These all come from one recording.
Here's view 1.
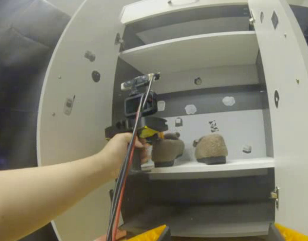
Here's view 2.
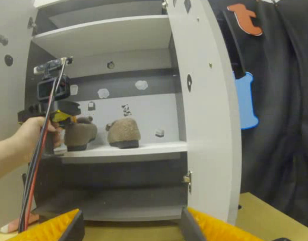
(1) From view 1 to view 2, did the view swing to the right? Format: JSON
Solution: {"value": "yes"}
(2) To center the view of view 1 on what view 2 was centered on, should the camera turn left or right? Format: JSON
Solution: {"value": "right"}
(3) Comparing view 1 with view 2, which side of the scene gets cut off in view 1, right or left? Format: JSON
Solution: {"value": "right"}
